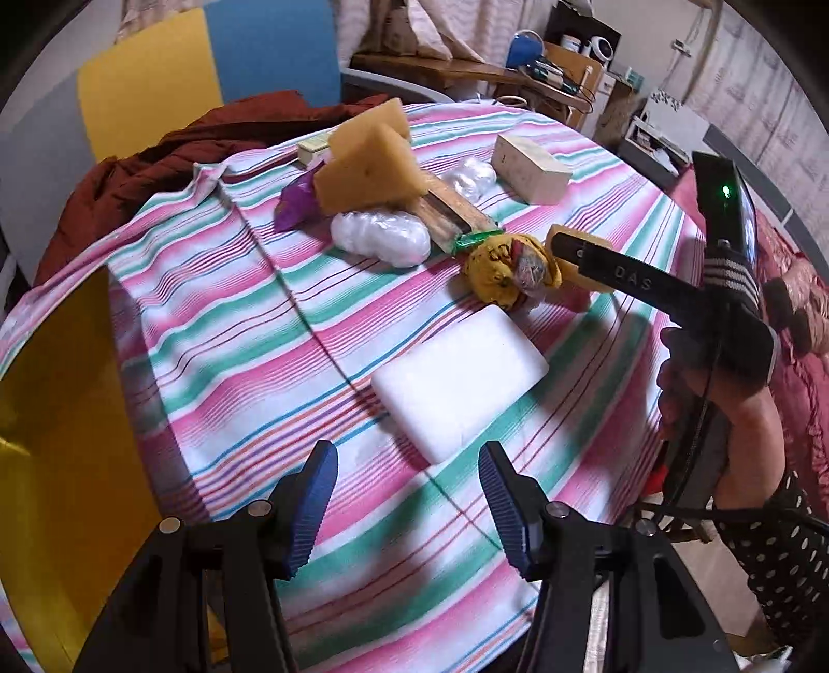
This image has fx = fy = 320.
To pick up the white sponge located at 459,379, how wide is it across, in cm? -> 5.7
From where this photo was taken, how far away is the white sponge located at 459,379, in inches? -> 6.7
